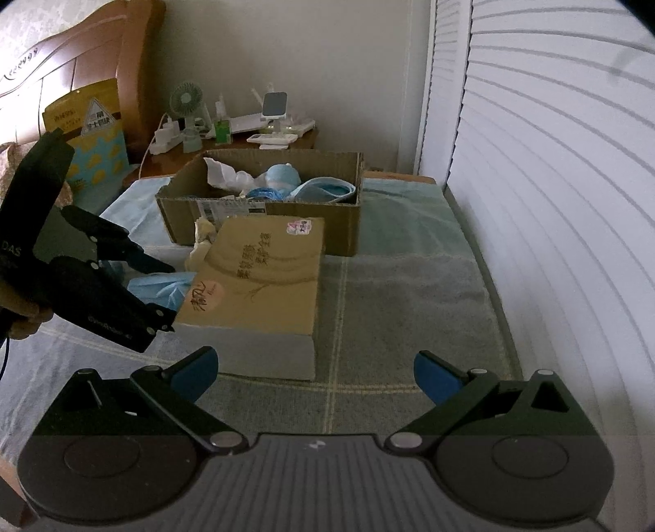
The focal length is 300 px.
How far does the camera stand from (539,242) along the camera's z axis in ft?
0.69

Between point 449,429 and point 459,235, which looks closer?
point 449,429

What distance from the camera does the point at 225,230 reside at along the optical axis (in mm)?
257

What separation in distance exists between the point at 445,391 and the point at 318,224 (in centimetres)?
19.1

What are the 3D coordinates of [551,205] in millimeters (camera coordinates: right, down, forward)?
(191, -62, 190)

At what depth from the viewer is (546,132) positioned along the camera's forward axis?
0.18 m

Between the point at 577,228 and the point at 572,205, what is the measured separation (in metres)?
0.02

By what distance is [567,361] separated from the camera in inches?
6.15

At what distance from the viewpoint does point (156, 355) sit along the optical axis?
0.23 m

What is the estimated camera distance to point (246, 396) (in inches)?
8.14

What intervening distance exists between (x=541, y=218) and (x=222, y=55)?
1.00 metres

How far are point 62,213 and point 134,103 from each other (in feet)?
2.52

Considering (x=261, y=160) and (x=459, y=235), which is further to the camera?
(x=261, y=160)

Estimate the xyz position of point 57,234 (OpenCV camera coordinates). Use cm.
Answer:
(-18.4, -3.3, 15.5)

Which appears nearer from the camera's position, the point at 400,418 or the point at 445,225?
the point at 400,418

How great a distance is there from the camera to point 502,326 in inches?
10.06

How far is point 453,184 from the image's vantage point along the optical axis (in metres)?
0.45

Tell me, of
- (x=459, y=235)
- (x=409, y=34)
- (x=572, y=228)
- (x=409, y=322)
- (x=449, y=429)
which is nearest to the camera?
(x=449, y=429)

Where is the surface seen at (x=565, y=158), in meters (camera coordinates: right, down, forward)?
(0.192, -0.095, 0.162)

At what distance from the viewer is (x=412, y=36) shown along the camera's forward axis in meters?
0.65

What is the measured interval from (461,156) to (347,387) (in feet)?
1.28

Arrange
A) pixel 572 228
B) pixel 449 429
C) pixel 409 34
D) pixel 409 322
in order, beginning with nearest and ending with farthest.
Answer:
pixel 449 429 < pixel 572 228 < pixel 409 322 < pixel 409 34

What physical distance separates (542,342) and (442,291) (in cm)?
10.8
